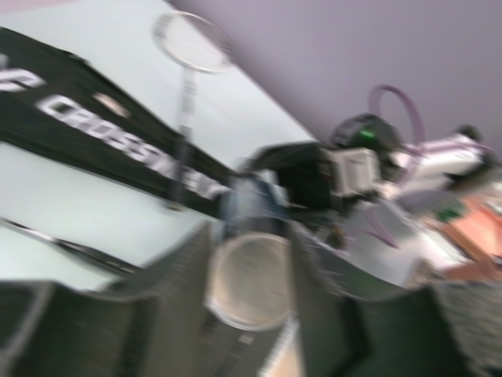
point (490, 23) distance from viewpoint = 0.596 m
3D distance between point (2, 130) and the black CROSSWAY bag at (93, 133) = 0.133 m
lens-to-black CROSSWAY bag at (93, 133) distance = 0.569 m
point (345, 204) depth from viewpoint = 0.579 m
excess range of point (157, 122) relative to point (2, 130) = 0.161 m
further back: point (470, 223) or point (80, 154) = Point (470, 223)
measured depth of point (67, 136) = 0.543 m
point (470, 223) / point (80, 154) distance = 1.162 m
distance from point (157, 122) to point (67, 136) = 0.176 m
